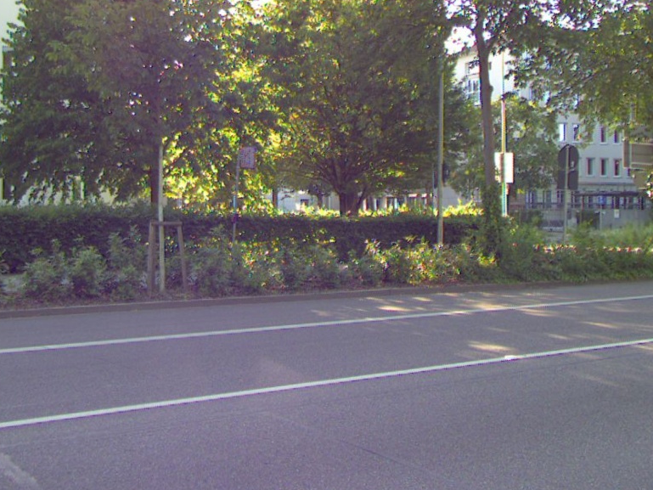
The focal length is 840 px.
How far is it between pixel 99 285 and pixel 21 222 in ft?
16.9

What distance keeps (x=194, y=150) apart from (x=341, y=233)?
15.9 feet

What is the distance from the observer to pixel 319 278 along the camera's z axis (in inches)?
647

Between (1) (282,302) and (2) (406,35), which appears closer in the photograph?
(1) (282,302)

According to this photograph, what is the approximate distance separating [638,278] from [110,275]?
1193 centimetres

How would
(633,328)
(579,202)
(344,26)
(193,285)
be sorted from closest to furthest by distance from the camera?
(633,328)
(193,285)
(344,26)
(579,202)

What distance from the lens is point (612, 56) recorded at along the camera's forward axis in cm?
2241

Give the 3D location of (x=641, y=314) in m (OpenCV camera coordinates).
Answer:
(4.20, 0.89, 12.11)

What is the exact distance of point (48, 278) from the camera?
13031 millimetres

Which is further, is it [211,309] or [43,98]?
[43,98]

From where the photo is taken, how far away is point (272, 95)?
23468mm

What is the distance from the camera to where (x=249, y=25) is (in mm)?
22890

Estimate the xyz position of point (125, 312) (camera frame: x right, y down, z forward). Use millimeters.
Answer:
(-2931, 951, 11914)

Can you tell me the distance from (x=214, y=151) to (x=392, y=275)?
319 inches

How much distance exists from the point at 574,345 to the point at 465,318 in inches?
88.5

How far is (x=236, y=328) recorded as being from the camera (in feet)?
33.6

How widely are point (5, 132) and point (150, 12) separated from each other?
10.6 m

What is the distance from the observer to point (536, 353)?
8678mm

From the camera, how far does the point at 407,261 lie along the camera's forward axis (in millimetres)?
19617

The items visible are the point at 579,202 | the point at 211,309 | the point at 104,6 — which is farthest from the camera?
the point at 579,202

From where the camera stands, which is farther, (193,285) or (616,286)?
(616,286)

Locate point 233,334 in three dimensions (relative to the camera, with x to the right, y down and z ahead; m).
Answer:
(-1.11, 0.99, 9.72)

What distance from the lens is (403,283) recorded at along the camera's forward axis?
1708cm
